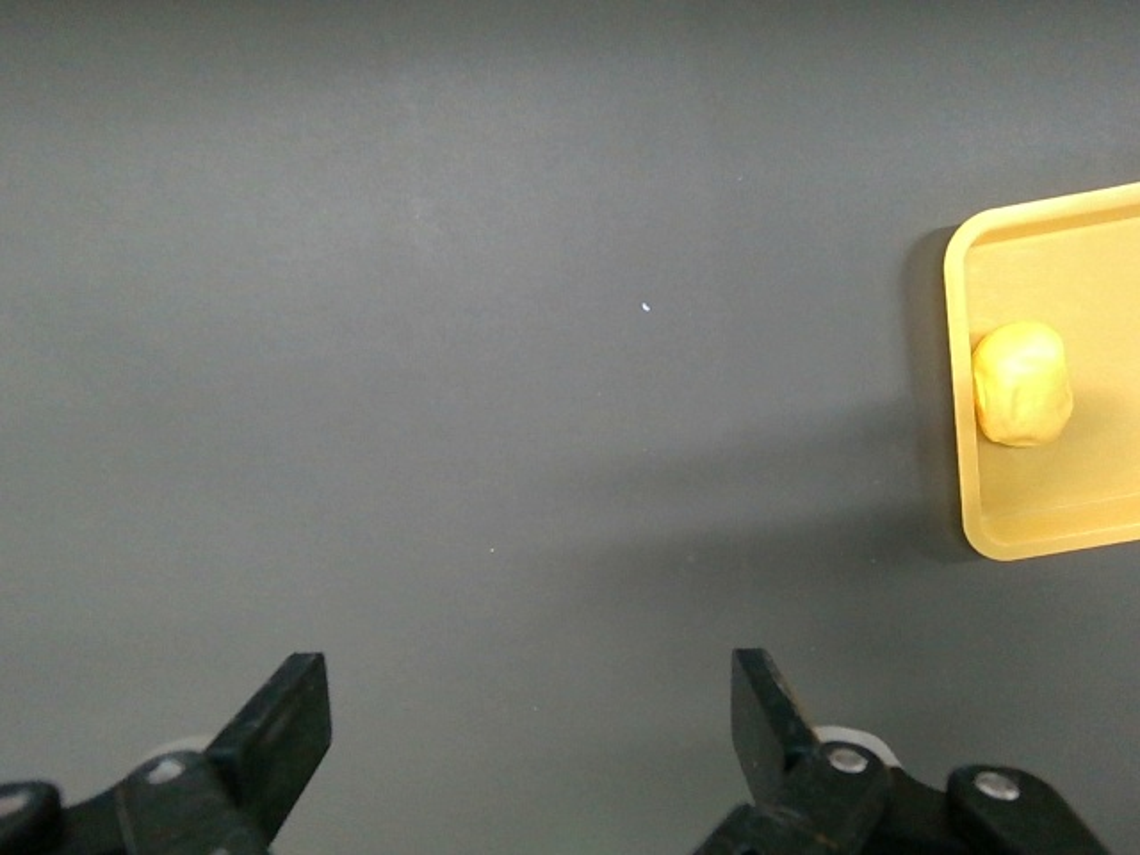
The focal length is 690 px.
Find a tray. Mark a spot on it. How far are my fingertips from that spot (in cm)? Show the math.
Where the fingertips would meet: pixel (532, 696), depth ≈ 16.4 cm
Tray: pixel (1055, 262), depth ≈ 50.1 cm
Forward = object depth - fingertip depth = 50.1 - 16.4 = 33.7 cm
Right of the fingertips ≈ 36.2 cm
Down from the fingertips ≈ -18.9 cm
Total distance = √(forward² + right² + down²) = √(33.7² + 36.2² + (-18.9)²) = 52.9 cm
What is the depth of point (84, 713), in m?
0.574
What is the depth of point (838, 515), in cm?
54.1
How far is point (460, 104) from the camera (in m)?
0.488
